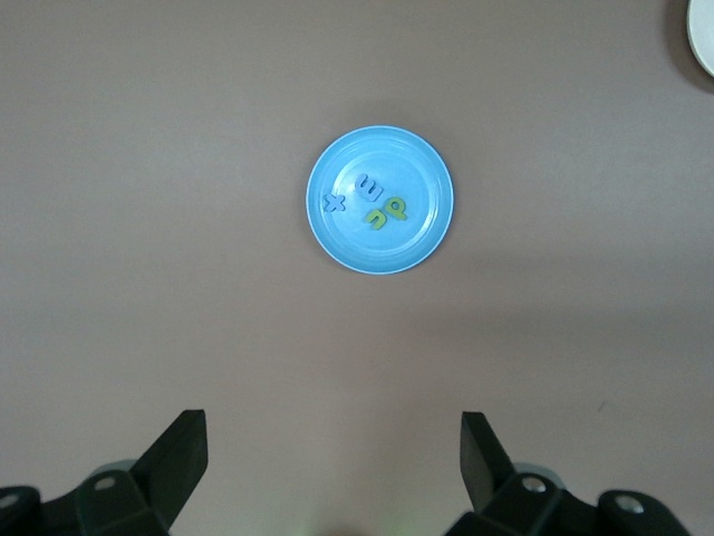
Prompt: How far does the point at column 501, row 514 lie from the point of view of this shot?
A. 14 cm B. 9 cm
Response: B

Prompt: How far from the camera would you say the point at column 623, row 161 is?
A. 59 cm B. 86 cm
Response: A

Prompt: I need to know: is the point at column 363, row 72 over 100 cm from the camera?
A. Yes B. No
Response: B

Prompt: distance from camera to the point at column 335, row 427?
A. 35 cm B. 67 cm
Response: B

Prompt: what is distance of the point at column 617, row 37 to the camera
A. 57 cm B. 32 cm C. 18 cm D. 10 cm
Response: A

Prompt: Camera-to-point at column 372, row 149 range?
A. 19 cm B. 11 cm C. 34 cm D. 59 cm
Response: D

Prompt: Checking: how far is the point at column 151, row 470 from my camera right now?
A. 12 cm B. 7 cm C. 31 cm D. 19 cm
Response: A

